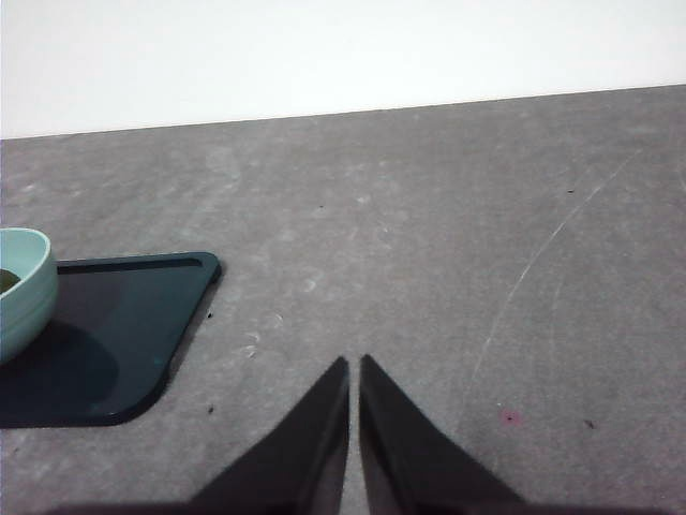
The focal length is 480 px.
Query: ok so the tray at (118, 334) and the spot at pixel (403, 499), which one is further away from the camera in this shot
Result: Looking at the tray at (118, 334) and the spot at pixel (403, 499), the one further back is the tray at (118, 334).
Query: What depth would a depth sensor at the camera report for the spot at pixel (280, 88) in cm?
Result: Looking through the camera, the spot at pixel (280, 88) is about 68.3 cm away.
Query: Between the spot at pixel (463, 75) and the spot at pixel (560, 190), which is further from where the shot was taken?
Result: In terms of distance to the camera, between the spot at pixel (560, 190) and the spot at pixel (463, 75) the larger belongs to the spot at pixel (463, 75).
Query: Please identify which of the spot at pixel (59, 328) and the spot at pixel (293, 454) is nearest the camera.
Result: The spot at pixel (59, 328) and the spot at pixel (293, 454) differ in depth, and the closer of them is the spot at pixel (293, 454).
